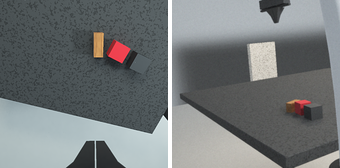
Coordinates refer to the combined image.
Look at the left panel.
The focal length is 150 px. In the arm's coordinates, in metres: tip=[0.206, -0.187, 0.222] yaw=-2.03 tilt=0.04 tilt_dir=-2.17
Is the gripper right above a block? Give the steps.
Block: pixel (98, 44)
Going straight down, the gripper lands at: (89, 57)
Offset right in the picture ~ 0.020 m
Offset up in the picture ~ 0.034 m
Picture right, in the arm's axes = (cos(yaw), sin(yaw)) = (cos(-2.03), sin(-2.03)) = (-0.443, -0.896)
Picture up, in the arm's axes = (-sin(yaw), cos(yaw)) = (0.896, -0.443)
Move = offset right * picture right + offset up * picture up = 0.020 * (-0.443, -0.896) + 0.034 * (0.896, -0.443) = (0.022, -0.033) m
Target = tip + move = (0.206, -0.187) + (0.022, -0.033) = (0.228, -0.220) m
Distance to move = sqrt(0.022**2 + (-0.033)**2) = 0.040 m
Lined up (within 0.02 m)? 0.040 >= 0.02, so no
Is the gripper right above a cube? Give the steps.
Cube: pixel (117, 51)
Going straight down, the gripper lands at: (89, 57)
Offset right in the picture ~ 0.063 m
Offset up in the picture ~ 0.019 m
Picture right, in the arm's axes = (cos(yaw), sin(yaw)) = (cos(-2.03), sin(-2.03)) = (-0.443, -0.896)
Picture up, in the arm's axes = (-sin(yaw), cos(yaw)) = (0.896, -0.443)
Move = offset right * picture right + offset up * picture up = 0.063 * (-0.443, -0.896) + 0.019 * (0.896, -0.443) = (-0.011, -0.065) m
Target = tip + move = (0.206, -0.187) + (-0.011, -0.065) = (0.195, -0.252) m
Distance to move = sqrt((-0.011)**2 + (-0.065)**2) = 0.066 m
Lined up (within 0.02 m)? 0.066 >= 0.02, so no
